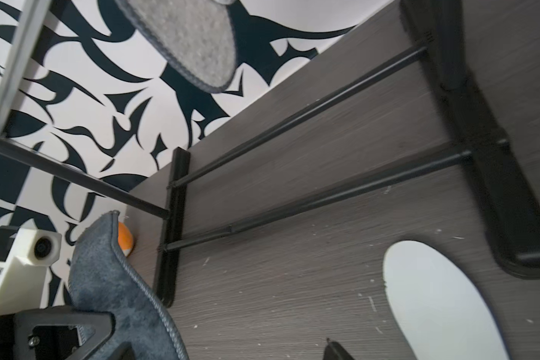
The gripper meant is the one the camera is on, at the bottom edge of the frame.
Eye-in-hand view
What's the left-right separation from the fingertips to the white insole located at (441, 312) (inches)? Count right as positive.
7.9
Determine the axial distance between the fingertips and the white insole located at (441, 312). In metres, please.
0.120
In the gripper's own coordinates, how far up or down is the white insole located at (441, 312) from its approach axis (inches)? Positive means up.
-4.3
